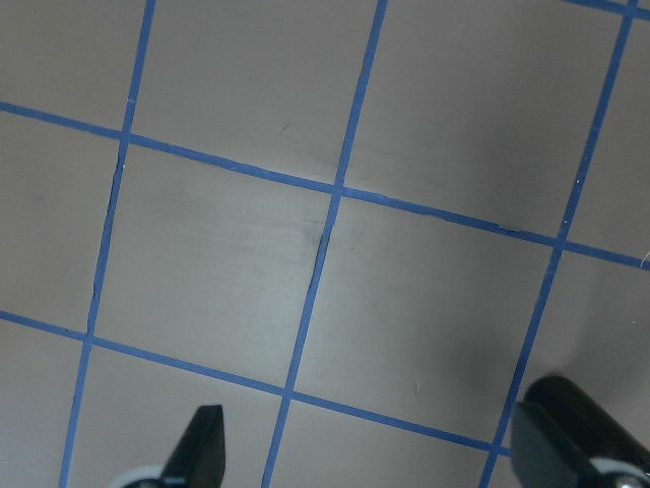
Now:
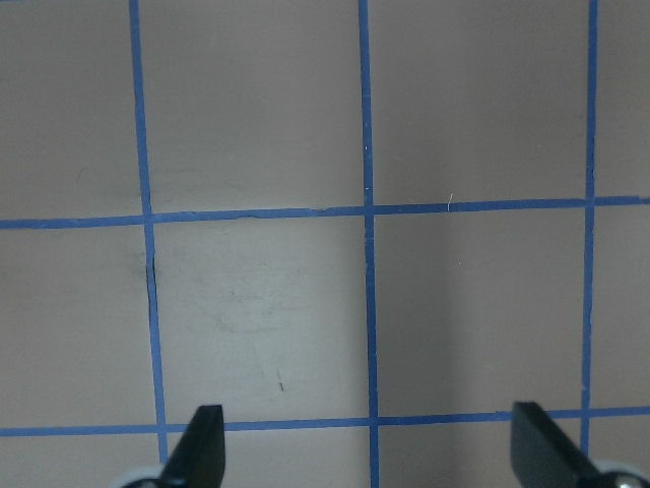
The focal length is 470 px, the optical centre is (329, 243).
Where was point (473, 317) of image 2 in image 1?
[628, 379]
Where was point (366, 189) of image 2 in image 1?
[563, 222]
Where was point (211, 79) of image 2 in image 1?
[444, 70]
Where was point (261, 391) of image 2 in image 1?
[394, 387]
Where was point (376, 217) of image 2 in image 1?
[564, 252]
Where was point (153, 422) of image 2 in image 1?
[282, 385]
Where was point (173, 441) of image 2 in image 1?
[292, 410]
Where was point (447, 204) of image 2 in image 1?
[641, 261]
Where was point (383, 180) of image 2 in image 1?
[584, 218]
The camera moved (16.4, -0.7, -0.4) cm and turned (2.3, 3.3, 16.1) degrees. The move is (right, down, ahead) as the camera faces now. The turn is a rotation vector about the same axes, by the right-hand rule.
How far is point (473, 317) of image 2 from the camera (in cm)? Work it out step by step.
In image 1: (628, 379)
Lens distortion: small
Corrected for the turn = (628, 379) rotated by (-2.3, -3.3, -16.1) degrees = (621, 312)
Shift in x = 621 - 473 = 148 px
Pixels from centre = 621 - 329 = 292 px
Depth = (focal length * move right - pixels from centre * move ahead) / shift = (470 * 16.4 - 292 * (-0.4)) / 148 = (7708 - (-116.8)) / 148 = 7824.8 / 148 = 52.9 cm
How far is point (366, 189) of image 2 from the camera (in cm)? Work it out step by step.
In image 1: (563, 222)
Lens distortion: small
Corrected for the turn = (563, 222) rotated by (-2.3, -3.3, -16.1) degrees = (518, 182)
Shift in x = 518 - 366 = 152 px
Pixels from centre = 518 - 329 = 189 px
Depth = (focal length * move right - pixels from centre * move ahead) / shift = (470 * 16.4 - 189 * (-0.4)) / 152 = (7708 - (-75.6)) / 152 = 7783.6 / 152 = 51.2 cm
